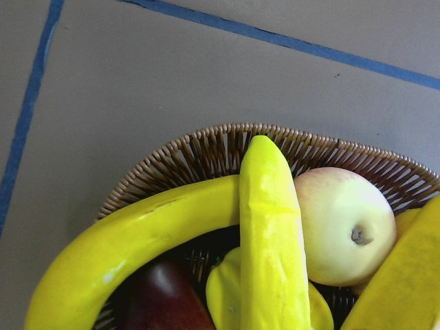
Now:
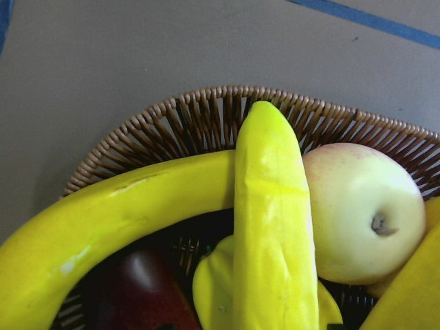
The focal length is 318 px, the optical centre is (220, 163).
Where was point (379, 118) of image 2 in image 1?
[357, 146]
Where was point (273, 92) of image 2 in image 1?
[269, 127]
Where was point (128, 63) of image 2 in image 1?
[145, 102]
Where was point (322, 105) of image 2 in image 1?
[310, 137]
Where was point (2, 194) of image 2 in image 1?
[39, 217]
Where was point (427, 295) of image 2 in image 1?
[396, 292]
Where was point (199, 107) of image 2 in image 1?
[207, 141]
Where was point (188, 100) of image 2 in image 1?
[199, 136]
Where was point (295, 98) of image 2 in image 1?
[287, 132]
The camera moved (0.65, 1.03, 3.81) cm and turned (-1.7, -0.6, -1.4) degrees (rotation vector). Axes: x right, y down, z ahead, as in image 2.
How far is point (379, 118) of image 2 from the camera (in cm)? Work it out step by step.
In image 1: (357, 146)
Lens distortion: small
Without the rotation = (357, 146) rotated by (1.7, 0.6, 1.4) degrees = (362, 140)
Shift in y = 140 - 118 = 22 px
Pixels from centre = 140 - 163 = -23 px
Depth = (focal length * move down - pixels from centre * move ahead) / shift = (318 * 1.03 - (-23) * 3.81) / 22 = (327.54 - (-87.63)) / 22 = 415.17 / 22 = 18.9 cm
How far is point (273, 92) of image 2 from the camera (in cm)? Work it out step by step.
In image 1: (269, 127)
Lens distortion: small
Without the rotation = (269, 127) rotated by (1.7, 0.6, 1.4) degrees = (274, 119)
Shift in y = 119 - 92 = 27 px
Pixels from centre = 119 - 163 = -44 px
Depth = (focal length * move down - pixels from centre * move ahead) / shift = (318 * 1.03 - (-44) * 3.81) / 27 = (327.54 - (-167.64)) / 27 = 495.18 / 27 = 18.3 cm
